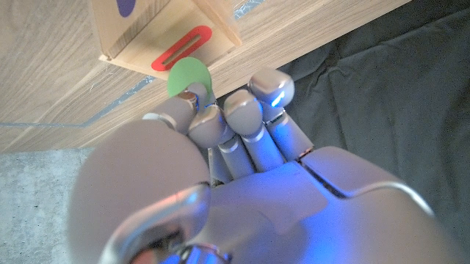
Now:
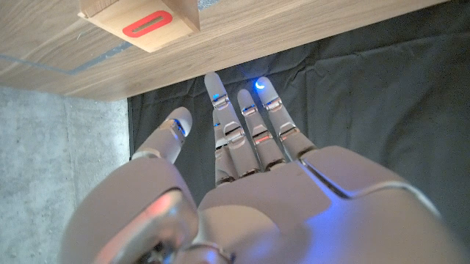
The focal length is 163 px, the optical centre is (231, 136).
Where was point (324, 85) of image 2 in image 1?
[353, 83]
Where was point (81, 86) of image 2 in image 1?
[95, 135]
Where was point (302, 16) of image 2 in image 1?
[323, 16]
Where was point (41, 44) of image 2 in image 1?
[54, 103]
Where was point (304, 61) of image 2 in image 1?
[324, 64]
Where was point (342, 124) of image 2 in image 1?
[383, 121]
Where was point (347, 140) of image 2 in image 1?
[393, 138]
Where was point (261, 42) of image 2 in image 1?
[277, 53]
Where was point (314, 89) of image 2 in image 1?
[341, 89]
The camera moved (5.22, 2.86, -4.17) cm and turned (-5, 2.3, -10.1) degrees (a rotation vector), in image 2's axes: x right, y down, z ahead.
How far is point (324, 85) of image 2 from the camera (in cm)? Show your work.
In image 1: (353, 83)
Lens distortion: small, but non-square pixels can throw off triangulation
Depth by eye ≈ 47.6 cm
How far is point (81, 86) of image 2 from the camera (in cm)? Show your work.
In image 1: (95, 135)
Lens distortion: small
With the camera's turn undone = (95, 135) rotated by (5, -2.3, 10.1) degrees = (86, 95)
Disparity in y = 95 - 86 = 9 px, too small to triangulate
Depth by eye ≈ 53.0 cm
